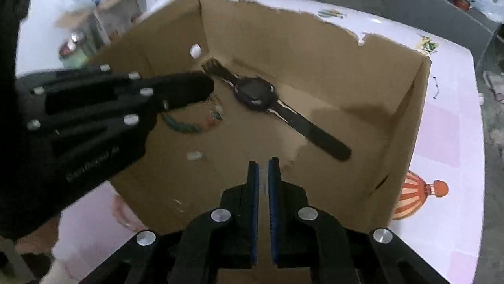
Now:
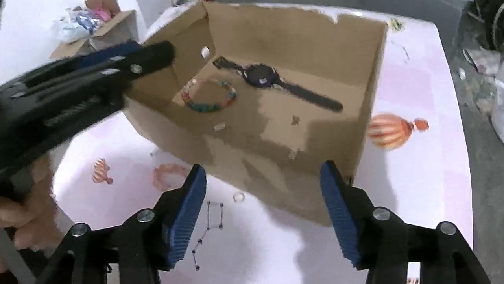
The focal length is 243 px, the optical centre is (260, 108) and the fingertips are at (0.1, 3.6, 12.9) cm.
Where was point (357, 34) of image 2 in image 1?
[387, 63]
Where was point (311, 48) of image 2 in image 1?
[323, 69]
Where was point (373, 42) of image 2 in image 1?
[407, 78]
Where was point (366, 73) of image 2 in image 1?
[389, 113]
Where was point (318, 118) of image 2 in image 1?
[318, 165]
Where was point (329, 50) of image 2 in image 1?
[347, 77]
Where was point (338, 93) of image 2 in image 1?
[347, 132]
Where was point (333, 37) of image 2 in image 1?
[353, 60]
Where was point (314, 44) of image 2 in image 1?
[327, 64]
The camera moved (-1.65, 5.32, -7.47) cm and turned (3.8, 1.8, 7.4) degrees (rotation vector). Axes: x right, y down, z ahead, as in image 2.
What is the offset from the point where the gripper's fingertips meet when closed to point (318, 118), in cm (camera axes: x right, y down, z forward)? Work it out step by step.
Match in image 1: (318, 165)
Lens distortion: small
Corrected for the turn = (318, 165) rotated by (-3.8, -1.8, -7.4) degrees = (319, 174)
Parallax in y = 174 − 118 = 56 px
Pixels from centre = 174 − 108 = 66 px
Depth = (focal length × move down − pixels from centre × move ahead) ÷ parallax = (243 × 5.32 − 66 × (-7.47)) ÷ 56 = (1292.76 − (-493.02)) ÷ 56 = 1785.78 ÷ 56 = 31.9 cm
Right of the camera ≈ 7.7 cm
Down from the camera ≈ 1.2 cm
From the fingertips = (right, down, depth) − fingertips = (7.7, 1.2, 31.9) − (0.1, 3.6, 12.9) = (7.6, -2.4, 19.0) cm
Between the fingers? no
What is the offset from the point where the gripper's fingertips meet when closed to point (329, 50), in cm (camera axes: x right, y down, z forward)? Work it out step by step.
Match in image 1: (347, 77)
Lens distortion: small
Corrected for the turn = (347, 77) rotated by (-3.8, -1.8, -7.4) degrees = (334, 83)
Parallax in y = 83 − 50 = 33 px
Pixels from centre = 83 − 108 = -25 px
Depth = (focal length × move down − pixels from centre × move ahead) ÷ parallax = (243 × 5.32 − (-25) × (-7.47)) ÷ 33 = (1292.76 − 186.75) ÷ 33 = 1106.01 ÷ 33 = 33.5 cm
Right of the camera ≈ 10.0 cm
Down from the camera ≈ -8.5 cm
From the fingertips = (right, down, depth) − fingertips = (10.0, -8.5, 33.5) − (0.1, 3.6, 12.9) = (9.9, -12.1, 20.6) cm
Between the fingers? no
